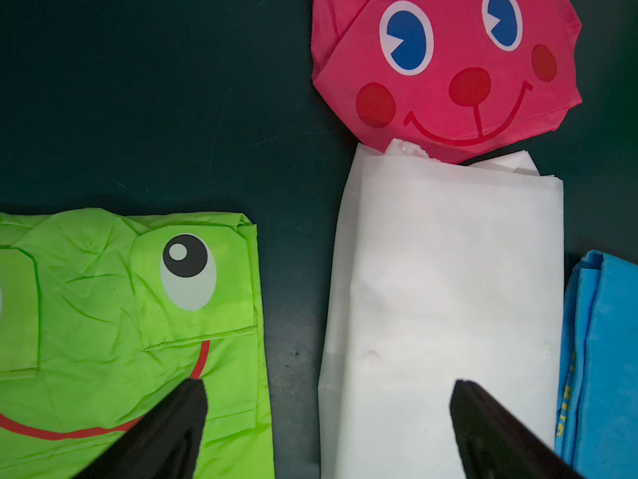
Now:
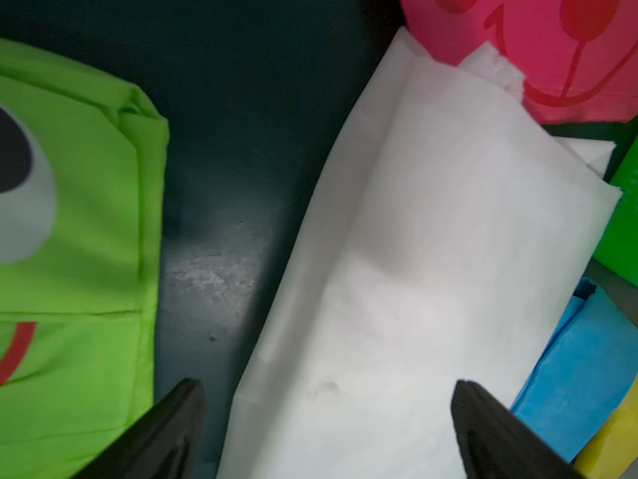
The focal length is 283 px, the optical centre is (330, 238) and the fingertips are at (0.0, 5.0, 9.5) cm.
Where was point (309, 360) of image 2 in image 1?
[353, 336]
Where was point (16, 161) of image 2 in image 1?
[201, 258]
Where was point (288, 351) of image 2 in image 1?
[342, 342]
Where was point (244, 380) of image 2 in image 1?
[322, 373]
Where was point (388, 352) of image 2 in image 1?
[407, 322]
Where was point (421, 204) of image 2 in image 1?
[391, 226]
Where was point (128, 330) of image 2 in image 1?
[252, 338]
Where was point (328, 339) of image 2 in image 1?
[361, 319]
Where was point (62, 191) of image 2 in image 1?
[218, 267]
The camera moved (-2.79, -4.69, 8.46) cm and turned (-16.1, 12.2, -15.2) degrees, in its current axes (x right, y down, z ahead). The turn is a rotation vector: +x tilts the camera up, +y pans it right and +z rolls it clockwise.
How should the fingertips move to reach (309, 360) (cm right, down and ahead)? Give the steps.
Same point in image 1: (353, 336)
Lens distortion: small
Corrected for the turn = (353, 336) rotated by (16.1, -12.2, 15.2) degrees = (278, 249)
Disparity in y = 249 - 360 = -111 px
Pixels from centre = 249 - 238 = 11 px
Depth = (focal length * move down - pixels from centre * move ahead) / disparity = (283 * (-4.69) - 11 * 8.46) / (-111) = (-1327.27 - 93.06) / (-111) = -1420.33 / (-111) = 12.8 cm
Right of the camera ~ -0.9 cm
Down from the camera ~ 5.2 cm
From the fingertips = (right, down, depth) - fingertips = (-0.9, 5.2, 12.8) - (0.0, 5.0, 9.5) = (-0.9, 0.2, 3.3) cm
Between the fingers? no
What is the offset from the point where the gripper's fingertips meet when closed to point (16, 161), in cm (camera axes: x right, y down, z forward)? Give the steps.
Same point in image 1: (201, 258)
Lens distortion: small
Corrected for the turn = (201, 258) rotated by (16.1, -12.2, 15.2) degrees = (123, 125)
Disparity in x = 123 - 16 = 107 px
Pixels from centre = 123 - 330 = -207 px
Depth = (focal length * move right - pixels from centre * move ahead) / disparity = (283 * (-2.79) - (-207) * 8.46) / 107 = (-789.57 - (-1751.22)) / 107 = 961.65 / 107 = 9.0 cm
Right of the camera = (x - centre x) * depth / focal length = (16 - 330) * 9.0 / 283 = -10.0 cm
Down from the camera = (y - centre y) * depth / focal length = (161 - 238) * 9.0 / 283 = -2.4 cm
From the fingertips = (right, down, depth) - fingertips = (-10.0, -2.4, 9.0) - (0.0, 5.0, 9.5) = (-10.0, -7.4, -0.5) cm
Between the fingers? no
